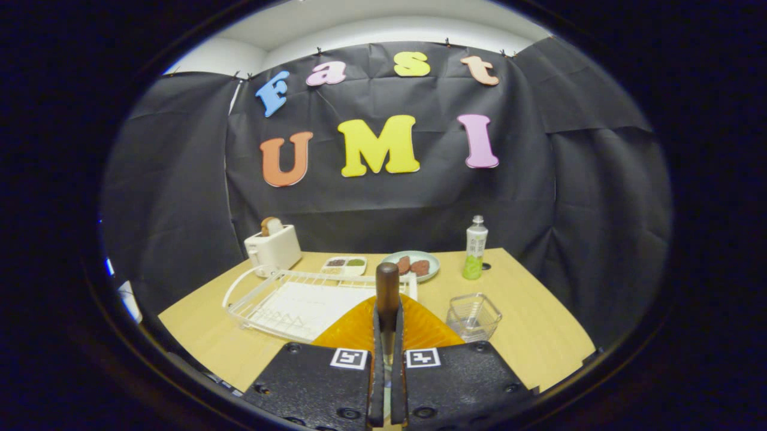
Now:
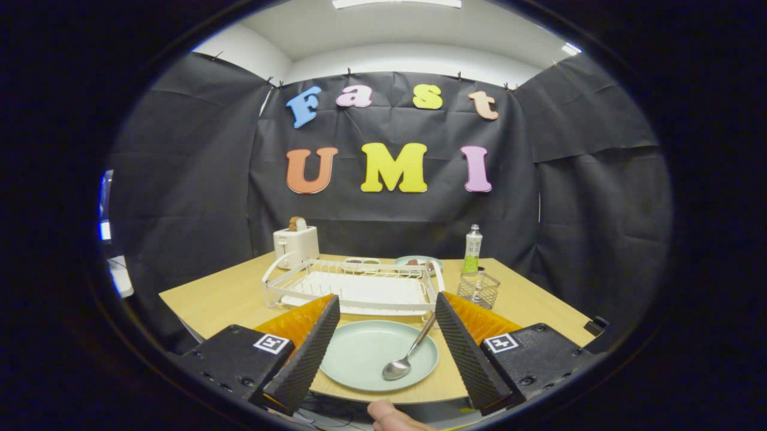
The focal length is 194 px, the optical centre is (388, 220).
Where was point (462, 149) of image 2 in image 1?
[460, 119]
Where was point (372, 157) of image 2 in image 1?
[351, 137]
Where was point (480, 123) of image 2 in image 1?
[478, 89]
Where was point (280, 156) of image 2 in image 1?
[254, 149]
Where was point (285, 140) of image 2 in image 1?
[257, 132]
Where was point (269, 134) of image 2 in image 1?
[241, 128]
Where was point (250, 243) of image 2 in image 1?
[239, 245]
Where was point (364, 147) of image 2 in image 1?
[341, 126]
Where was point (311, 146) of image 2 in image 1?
[284, 134]
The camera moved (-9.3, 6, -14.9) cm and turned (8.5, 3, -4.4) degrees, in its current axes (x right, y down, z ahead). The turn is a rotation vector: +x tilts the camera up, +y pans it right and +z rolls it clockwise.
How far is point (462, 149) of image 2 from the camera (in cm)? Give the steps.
Same point in image 1: (460, 119)
Lens distortion: too large to triangulate
Estimated depth ≈ 95.3 cm
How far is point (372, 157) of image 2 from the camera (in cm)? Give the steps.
Same point in image 1: (351, 137)
Lens distortion: too large to triangulate
Estimated depth ≈ 98.0 cm
